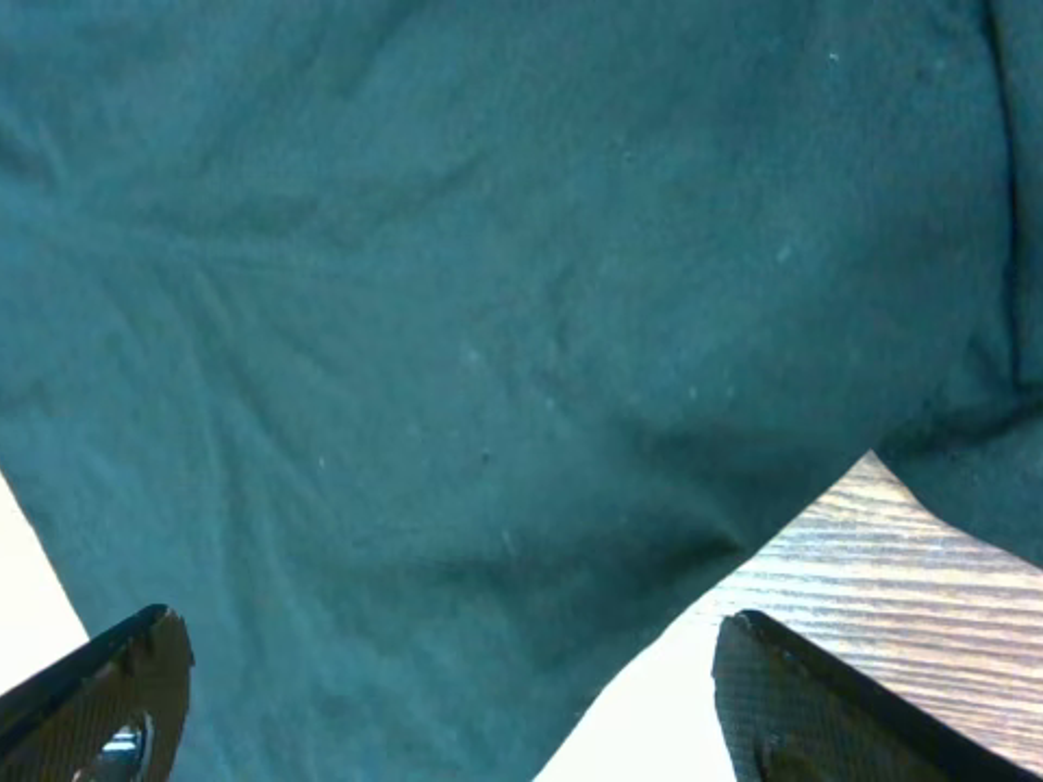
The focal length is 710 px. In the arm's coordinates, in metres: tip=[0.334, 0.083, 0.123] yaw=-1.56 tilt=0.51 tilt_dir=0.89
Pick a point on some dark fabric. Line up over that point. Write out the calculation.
Dark fabric: pixel (444, 296)
Where the gripper would land: (625, 456)
Offset right in the image ≈ -0.062 m
Offset up in the image ≈ 0.050 m
Image right, in the arm's axes = (cos(yaw), sin(yaw)) = (cos(-1.56), sin(-1.56)) = (0.011, -1.000)
Image up, in the arm's axes = (-sin(yaw), cos(yaw)) = (1.000, 0.011)
Move = offset right × image right + offset up × image up = -0.062 × (0.011, -1.000) + 0.050 × (1.000, 0.011) = (0.049, 0.063) m
New position = tip + move = (0.334, 0.083) + (0.049, 0.063) = (0.383, 0.146) m
Distance to move = √(0.049² + 0.063²) = 0.080 m
Lined up already (within 0.02 m)? 0.080 ≥ 0.02, so no
